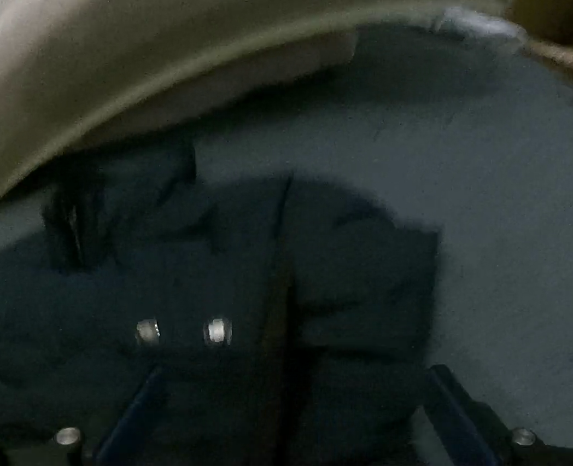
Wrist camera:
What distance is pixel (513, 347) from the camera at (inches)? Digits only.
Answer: 6.4
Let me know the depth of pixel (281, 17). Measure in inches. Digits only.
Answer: 12.5
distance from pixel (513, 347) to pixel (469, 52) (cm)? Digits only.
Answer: 56.7
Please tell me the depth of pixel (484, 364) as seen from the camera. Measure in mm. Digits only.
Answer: 162
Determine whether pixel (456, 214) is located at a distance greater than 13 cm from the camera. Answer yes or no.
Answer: Yes
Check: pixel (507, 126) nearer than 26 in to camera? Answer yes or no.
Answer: Yes
